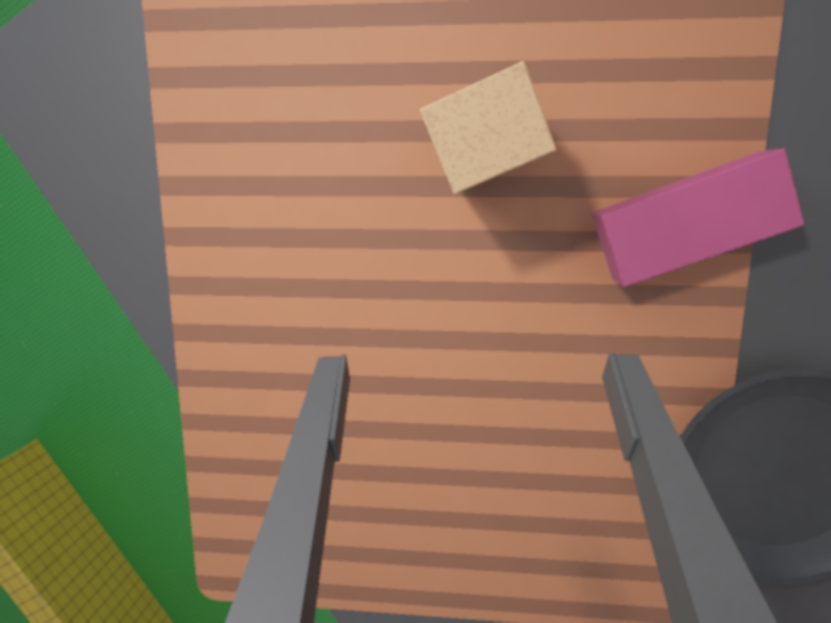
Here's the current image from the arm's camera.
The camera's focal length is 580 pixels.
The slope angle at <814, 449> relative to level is 0 degrees.
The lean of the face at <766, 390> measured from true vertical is 63 degrees.
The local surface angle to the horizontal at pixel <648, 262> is 0 degrees.
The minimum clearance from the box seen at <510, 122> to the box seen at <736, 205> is 5.1 cm.
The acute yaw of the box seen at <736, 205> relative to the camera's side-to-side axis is 21 degrees.
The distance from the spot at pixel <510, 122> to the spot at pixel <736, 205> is 15.9 cm.
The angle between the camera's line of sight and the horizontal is 76 degrees.
